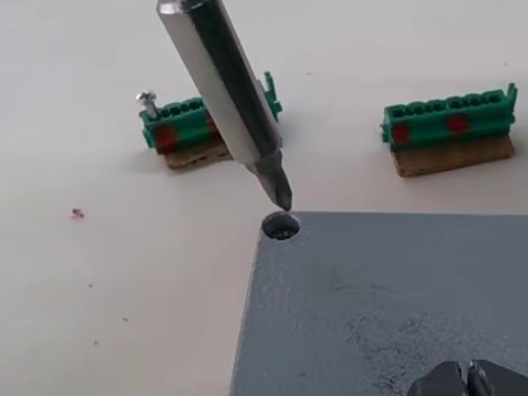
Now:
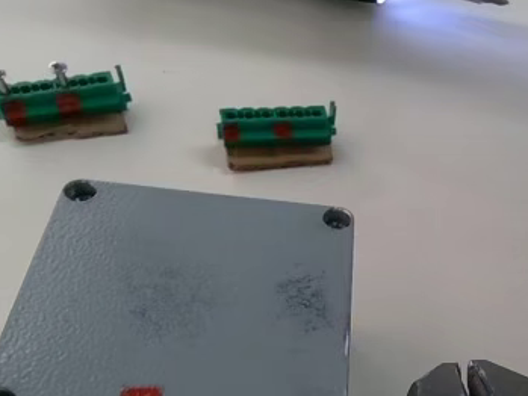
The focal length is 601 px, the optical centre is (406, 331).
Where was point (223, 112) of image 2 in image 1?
[389, 111]
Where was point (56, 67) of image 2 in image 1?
[205, 82]
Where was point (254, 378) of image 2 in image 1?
out of view
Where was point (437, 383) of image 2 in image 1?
on the gripper
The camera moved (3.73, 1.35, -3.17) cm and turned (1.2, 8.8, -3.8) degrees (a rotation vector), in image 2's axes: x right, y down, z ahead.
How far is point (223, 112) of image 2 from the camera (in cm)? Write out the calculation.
In image 1: (389, 111)
Lens distortion: small
Corrected for the turn = (389, 111) rotated by (-1.2, -8.8, 3.8) degrees = (310, 118)
Shift in x = 310 - 223 = 87 px
Pixels from centre = 310 - 406 = -96 px
Depth = (focal length · move right - pixels from centre · move ahead) / shift = (601 · 3.73 - (-96) · (-3.17)) / 87 = (2241.73 - 304.32) / 87 = 1937.41 / 87 = 22.3 cm
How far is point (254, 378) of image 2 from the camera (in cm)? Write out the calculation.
In image 1: out of view, so can't triangulate
Estimated depth ≈ 12.0 cm
